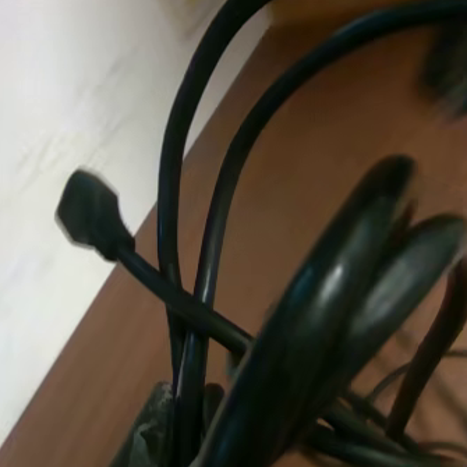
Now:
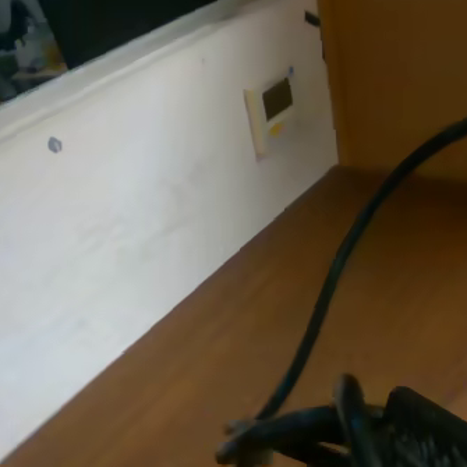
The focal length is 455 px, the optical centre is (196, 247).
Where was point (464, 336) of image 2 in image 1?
[450, 155]
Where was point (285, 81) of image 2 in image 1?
out of view
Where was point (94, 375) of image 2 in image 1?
[79, 316]
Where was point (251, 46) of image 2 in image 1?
out of view
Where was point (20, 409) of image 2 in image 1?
[11, 372]
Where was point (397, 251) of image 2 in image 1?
[358, 92]
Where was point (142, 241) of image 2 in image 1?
[83, 160]
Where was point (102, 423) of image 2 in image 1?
[101, 359]
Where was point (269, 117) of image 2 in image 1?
out of view
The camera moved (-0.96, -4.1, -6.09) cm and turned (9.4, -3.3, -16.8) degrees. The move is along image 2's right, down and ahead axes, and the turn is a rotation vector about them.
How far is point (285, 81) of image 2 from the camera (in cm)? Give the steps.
Same point in image 1: out of view, so can't triangulate
Estimated depth ≈ 80.7 cm
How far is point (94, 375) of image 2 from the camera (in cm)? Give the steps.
Same point in image 1: (79, 316)
Lens distortion: small
With the camera's turn undone = (79, 316) rotated by (-9.4, 3.3, 16.8) degrees = (77, 358)
Disparity in x = 77 − 94 = -17 px
Pixels from centre = 77 − 196 = -119 px
Depth = (focal length × move right − pixels from centre × move ahead) ÷ disparity = (455 × (-0.96) − (-119) × (-6.09)) ÷ (-17) = (-436.8 − 724.71) ÷ (-17) = -1161.51 ÷ (-17) = 68.3 cm
